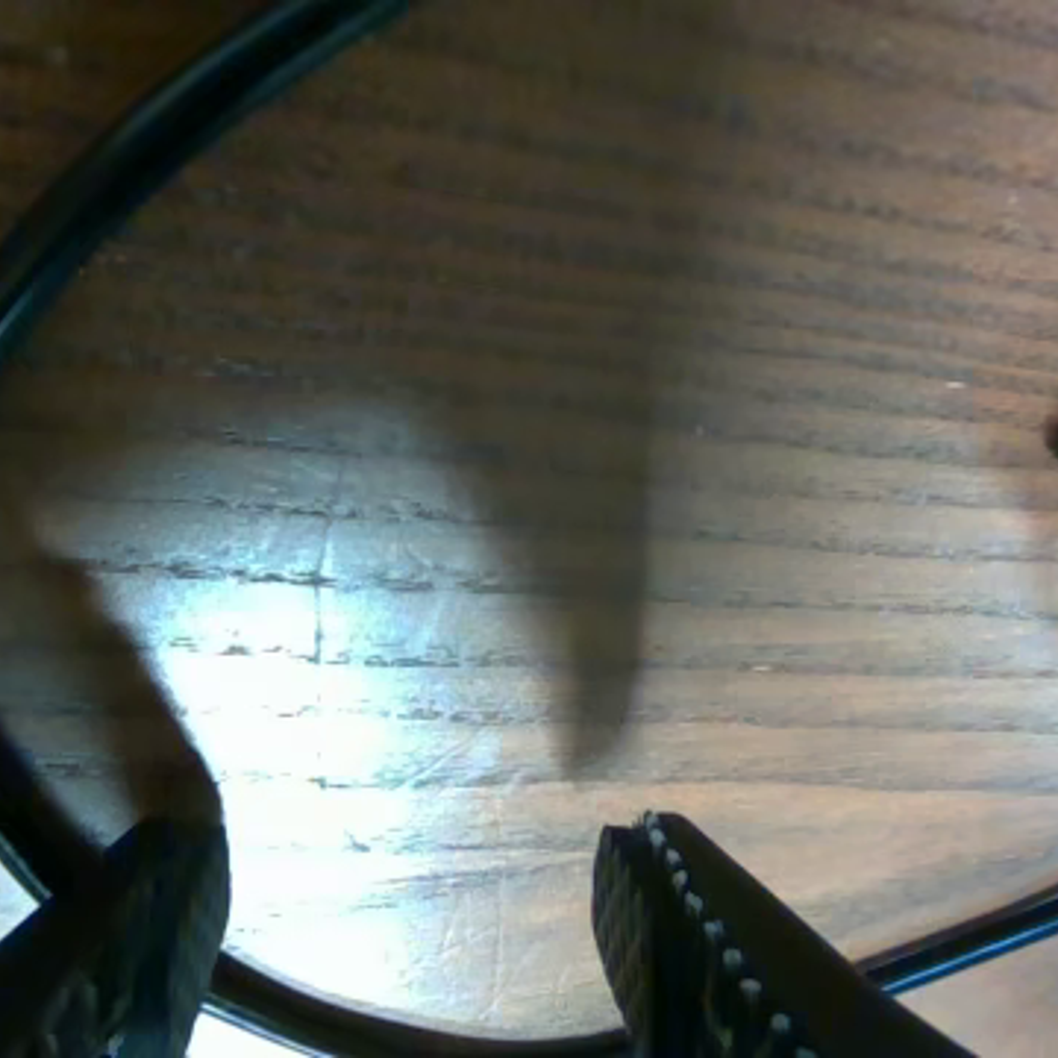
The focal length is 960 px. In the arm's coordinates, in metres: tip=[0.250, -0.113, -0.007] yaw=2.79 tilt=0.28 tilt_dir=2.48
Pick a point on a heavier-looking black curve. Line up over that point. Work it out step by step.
Heavier-looking black curve: pixel (286, 42)
Where the gripper would land: (388, 818)
Gap right in the picture ≈ -0.007 m
Gap up in the picture ≈ 0.074 m
Picture right, in the arm's axes = (cos(yaw), sin(yaw)) = (cos(2.79), sin(2.79)) = (-0.939, 0.344)
Picture up, in the arm's axes = (-sin(yaw), cos(yaw)) = (-0.344, -0.939)
Move = gap right · picture right + gap up · picture up = -0.007 · (-0.939, 0.344) + 0.074 · (-0.344, -0.939) = (-0.019, -0.072) m
Target = tip + move = (0.250, -0.113) + (-0.019, -0.072) = (0.231, -0.185) m
Length of the move = √((-0.019)² + (-0.072)²) = 0.074 m
Lined up before moving (within 0.02 m)? 0.074 ≥ 0.02, so no
